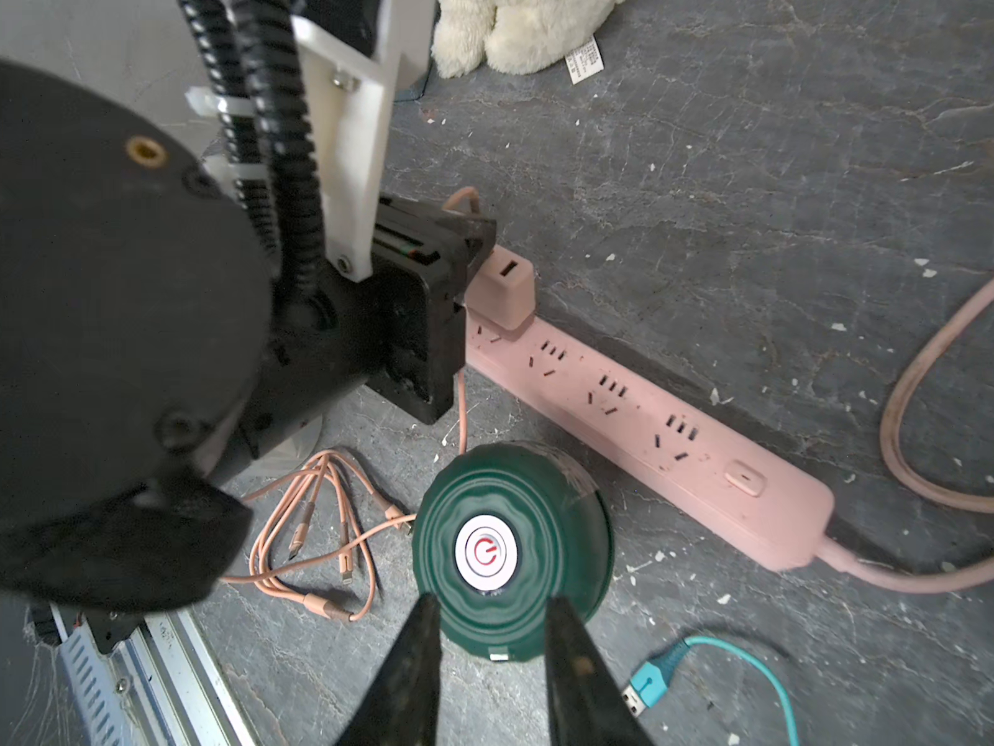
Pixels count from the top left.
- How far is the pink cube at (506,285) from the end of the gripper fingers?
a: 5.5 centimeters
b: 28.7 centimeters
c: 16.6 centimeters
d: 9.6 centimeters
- c
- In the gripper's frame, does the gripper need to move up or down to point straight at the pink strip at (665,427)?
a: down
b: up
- a
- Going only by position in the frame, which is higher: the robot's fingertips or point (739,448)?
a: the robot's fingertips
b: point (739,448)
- b
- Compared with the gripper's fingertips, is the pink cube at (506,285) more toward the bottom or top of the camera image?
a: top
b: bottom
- a
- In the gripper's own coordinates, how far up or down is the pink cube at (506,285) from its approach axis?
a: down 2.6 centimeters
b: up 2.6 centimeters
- b
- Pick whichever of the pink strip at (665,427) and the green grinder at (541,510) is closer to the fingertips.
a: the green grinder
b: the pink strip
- a
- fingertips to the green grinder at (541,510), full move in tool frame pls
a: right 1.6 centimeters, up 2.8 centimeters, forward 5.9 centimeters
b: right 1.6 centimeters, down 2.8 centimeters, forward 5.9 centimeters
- b
